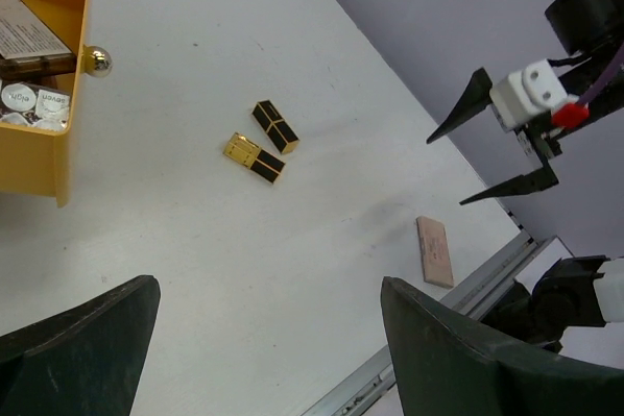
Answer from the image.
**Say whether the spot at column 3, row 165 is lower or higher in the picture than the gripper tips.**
The spot at column 3, row 165 is higher in the picture.

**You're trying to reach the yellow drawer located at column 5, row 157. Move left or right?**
Left for the yellow drawer.

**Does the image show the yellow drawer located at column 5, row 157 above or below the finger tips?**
In the image, the yellow drawer located at column 5, row 157 is above the finger tips.

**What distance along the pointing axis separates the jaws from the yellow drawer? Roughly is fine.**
Still 106 millimeters.

